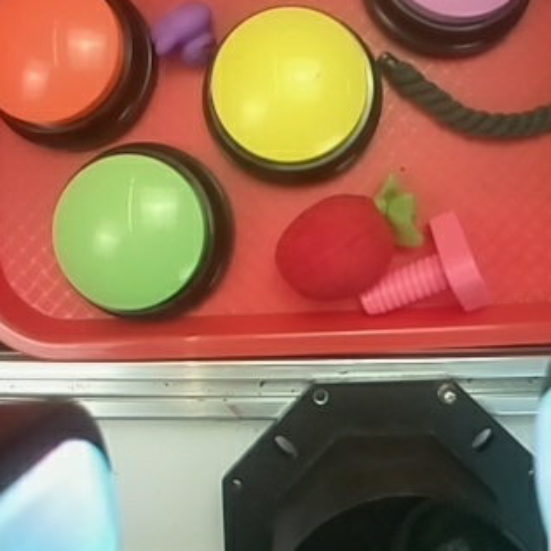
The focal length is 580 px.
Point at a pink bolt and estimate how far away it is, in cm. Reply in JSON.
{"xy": [452, 271], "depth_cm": 26.3}
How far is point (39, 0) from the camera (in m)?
0.27
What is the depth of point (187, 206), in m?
0.26
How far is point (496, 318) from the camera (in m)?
0.28
